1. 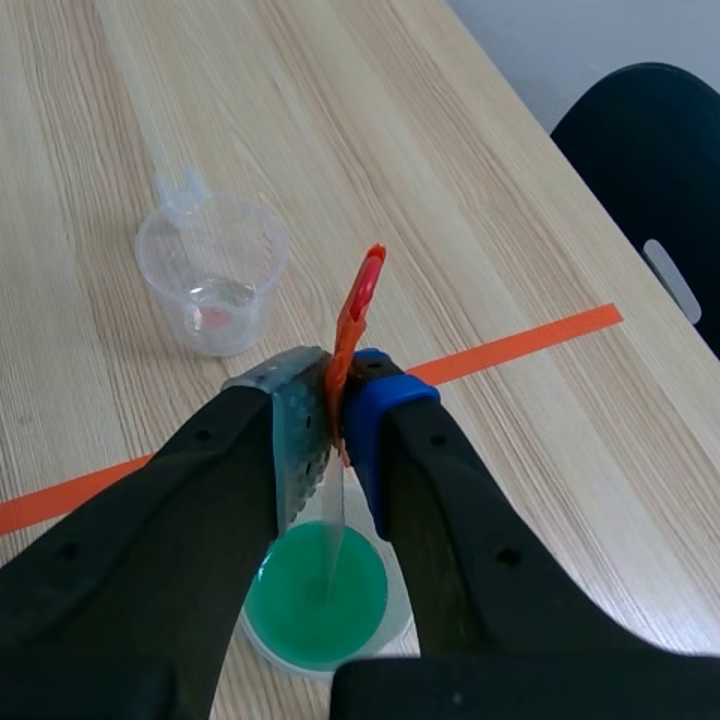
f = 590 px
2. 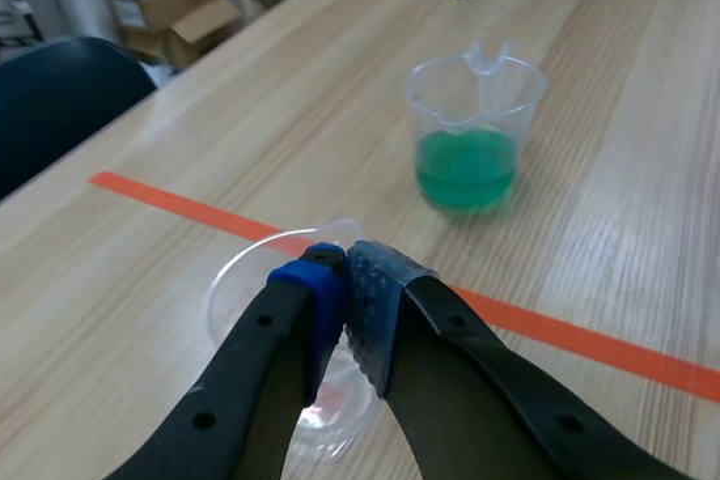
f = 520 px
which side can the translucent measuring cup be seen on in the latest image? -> Right.
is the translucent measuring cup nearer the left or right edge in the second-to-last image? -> Left.
